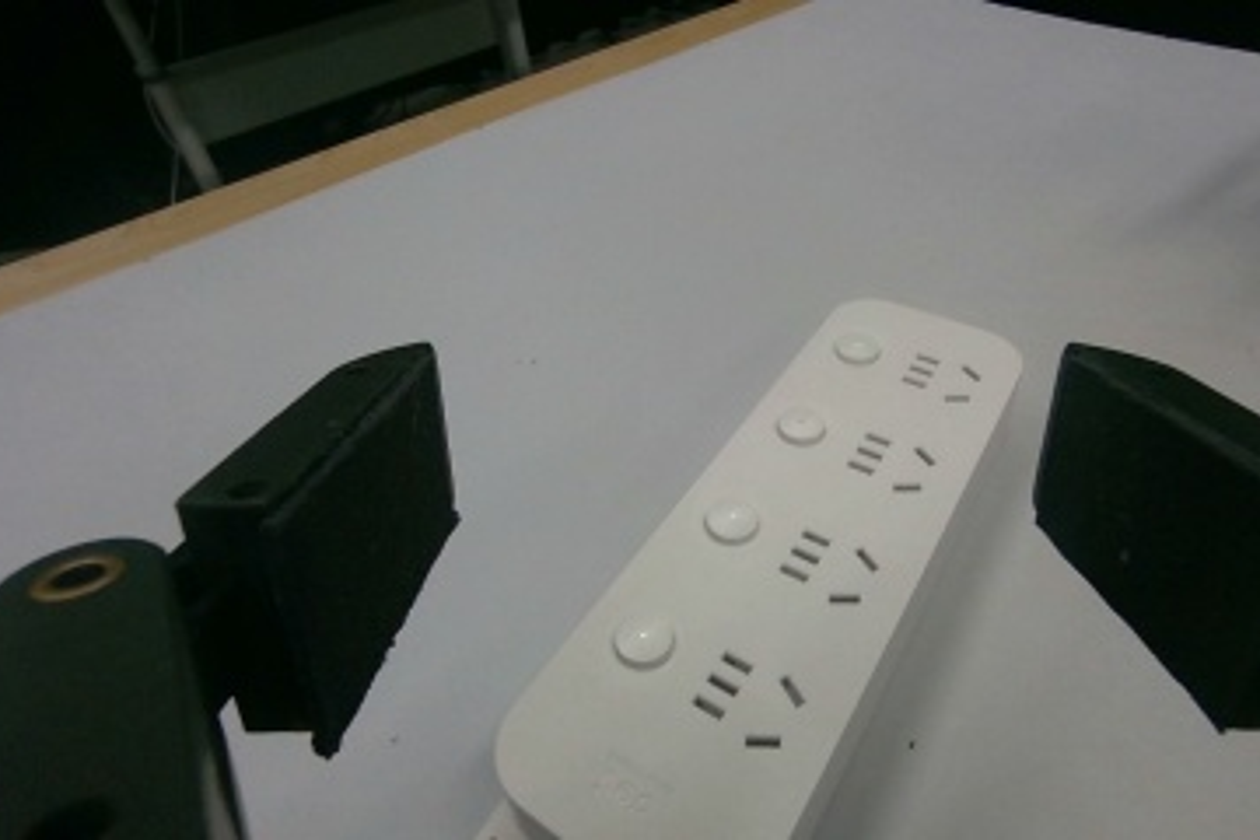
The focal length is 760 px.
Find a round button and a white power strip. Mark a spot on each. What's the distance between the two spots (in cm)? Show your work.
Round button: pixel (645, 635), depth: about 18.6 cm
White power strip: pixel (687, 722), depth: about 17.1 cm
Offset in the image plane: about 1.9 cm
Depth offset = 18.6 - 17.1 = 1.5 cm
Distance = sqrt(offset in the image plane^2 + depth offset^2) = sqrt(1.9^2 + 1.5^2) = 2.4 cm
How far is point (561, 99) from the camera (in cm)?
51.5
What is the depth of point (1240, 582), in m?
0.072
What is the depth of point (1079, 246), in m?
0.350
